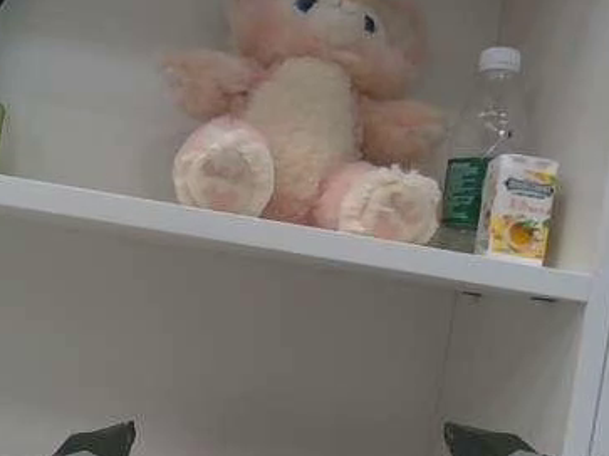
* **the surface at (250, 337) / the surface at (349, 166) distance:** 20.5 centimetres
* **the surface at (343, 59) camera depth:** 52.8 centimetres
* **viewer distance to the surface at (250, 337):** 60.0 centimetres
* **distance camera to the surface at (351, 262):** 39.8 centimetres
* **the surface at (349, 166) z distance from camera:** 48.1 centimetres
